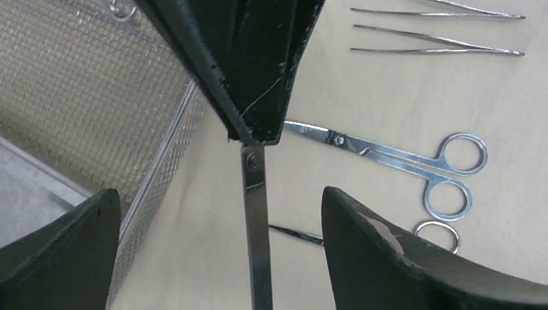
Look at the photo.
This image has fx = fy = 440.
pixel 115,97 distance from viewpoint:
0.318 meters
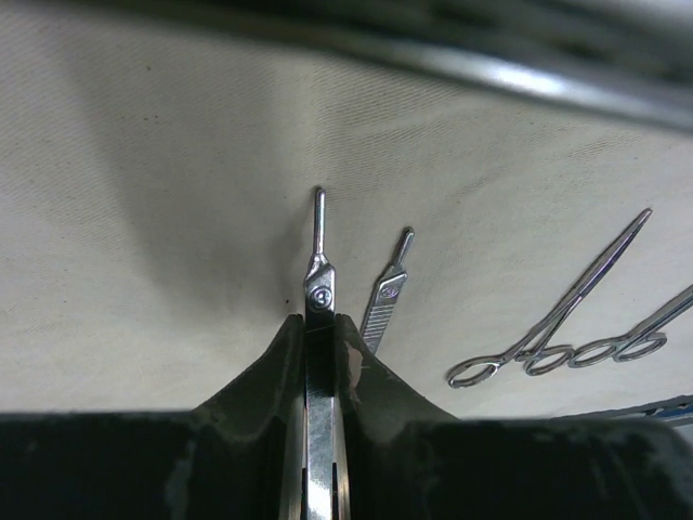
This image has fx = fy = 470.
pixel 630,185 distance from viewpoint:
0.136 meters
